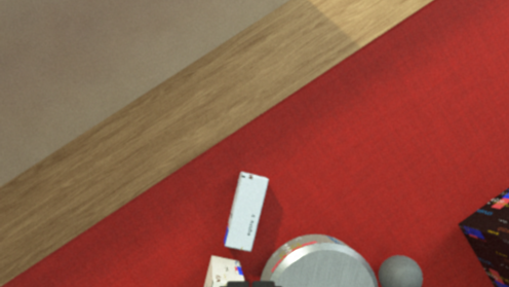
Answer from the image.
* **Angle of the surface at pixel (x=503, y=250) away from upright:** 0°
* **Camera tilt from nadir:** 7°
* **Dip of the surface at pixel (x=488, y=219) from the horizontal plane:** 90°
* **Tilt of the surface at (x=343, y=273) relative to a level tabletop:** 0°
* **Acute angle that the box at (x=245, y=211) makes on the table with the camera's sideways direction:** 76°
